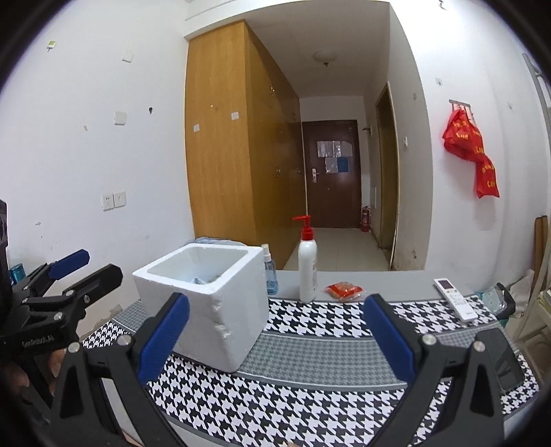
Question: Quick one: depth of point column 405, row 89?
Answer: About 1174 mm

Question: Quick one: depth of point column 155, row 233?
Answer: About 1333 mm

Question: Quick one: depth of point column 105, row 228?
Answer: About 926 mm

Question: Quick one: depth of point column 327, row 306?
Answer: About 451 mm

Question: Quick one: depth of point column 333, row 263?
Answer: About 2459 mm

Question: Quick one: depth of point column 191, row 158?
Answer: About 1595 mm

